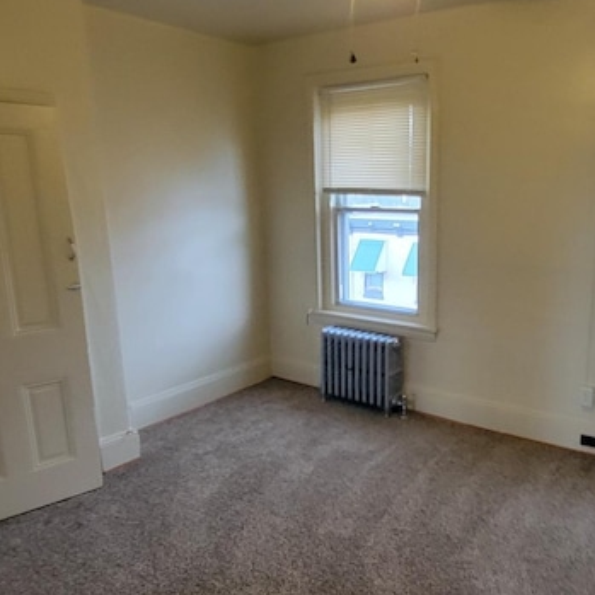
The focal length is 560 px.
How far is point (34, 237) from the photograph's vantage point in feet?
9.40

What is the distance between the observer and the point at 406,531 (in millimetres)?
2524

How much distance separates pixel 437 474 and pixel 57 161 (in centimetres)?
252

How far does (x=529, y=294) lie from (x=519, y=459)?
3.24ft

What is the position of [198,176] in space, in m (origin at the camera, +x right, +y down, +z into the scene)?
(-0.66, -0.83, 4.06)

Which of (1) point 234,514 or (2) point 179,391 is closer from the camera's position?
(1) point 234,514

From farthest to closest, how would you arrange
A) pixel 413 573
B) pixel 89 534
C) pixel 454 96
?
pixel 454 96
pixel 89 534
pixel 413 573

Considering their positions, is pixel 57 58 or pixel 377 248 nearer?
pixel 57 58

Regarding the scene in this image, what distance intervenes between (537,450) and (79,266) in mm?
2795

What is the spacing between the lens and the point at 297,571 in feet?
7.55

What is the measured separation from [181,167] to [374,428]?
2.18 metres

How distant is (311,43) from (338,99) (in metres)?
0.43

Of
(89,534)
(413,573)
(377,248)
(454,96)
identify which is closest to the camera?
(413,573)

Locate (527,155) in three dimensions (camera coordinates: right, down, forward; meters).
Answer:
(1.34, -0.81, 3.12)

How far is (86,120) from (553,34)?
8.26ft

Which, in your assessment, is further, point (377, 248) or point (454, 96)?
point (377, 248)

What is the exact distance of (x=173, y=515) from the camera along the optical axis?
2802 mm

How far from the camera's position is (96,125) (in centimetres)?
334

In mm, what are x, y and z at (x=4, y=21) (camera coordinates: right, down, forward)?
(-1311, -1251, 2817)

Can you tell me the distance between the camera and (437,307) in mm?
3653

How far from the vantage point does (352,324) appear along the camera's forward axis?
415 centimetres

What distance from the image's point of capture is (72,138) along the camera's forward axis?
10.1ft

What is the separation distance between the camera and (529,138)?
3.10 m
